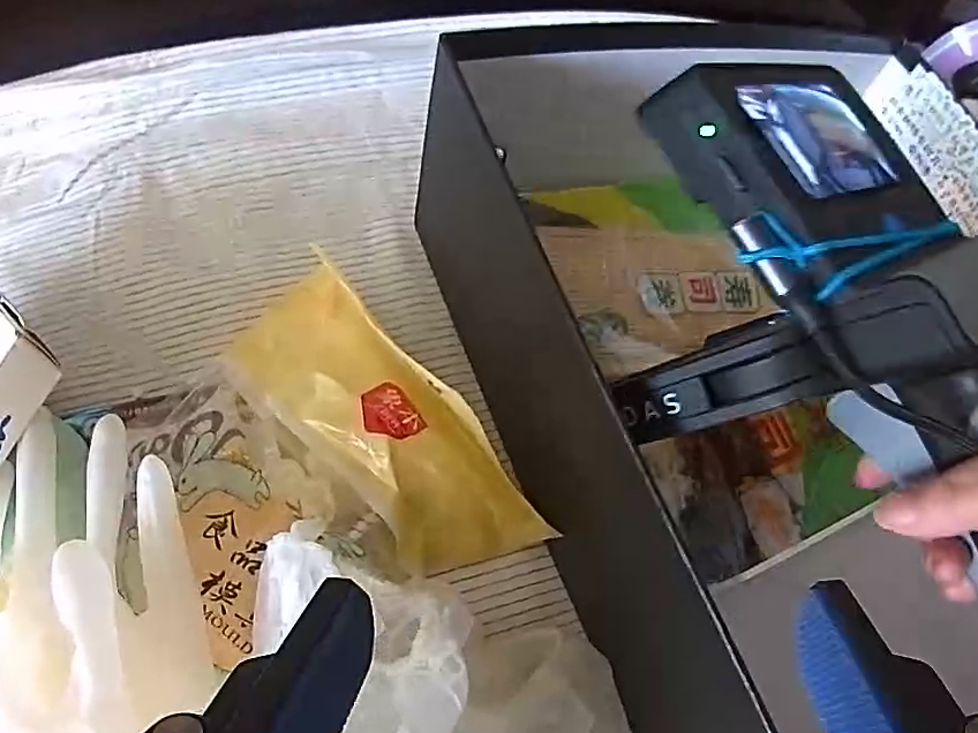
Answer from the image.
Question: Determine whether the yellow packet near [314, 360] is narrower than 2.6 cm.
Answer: nope

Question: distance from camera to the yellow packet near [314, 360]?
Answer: Approximately 26 cm.

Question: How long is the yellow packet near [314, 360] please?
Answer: 14 cm.

